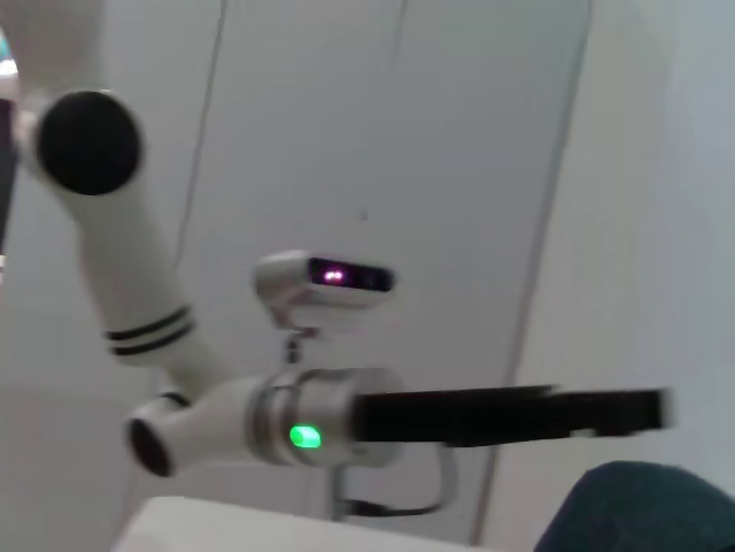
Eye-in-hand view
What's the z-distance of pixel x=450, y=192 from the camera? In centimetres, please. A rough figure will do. Maybe 140 cm.
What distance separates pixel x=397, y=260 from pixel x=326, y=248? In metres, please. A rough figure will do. About 0.15 m apart.
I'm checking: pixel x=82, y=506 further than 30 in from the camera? yep
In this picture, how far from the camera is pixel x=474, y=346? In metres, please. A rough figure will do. Its depth is about 1.39 m.
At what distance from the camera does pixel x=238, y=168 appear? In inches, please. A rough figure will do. 55 in from the camera.
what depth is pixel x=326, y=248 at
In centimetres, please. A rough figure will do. Somewhere near 140 cm.
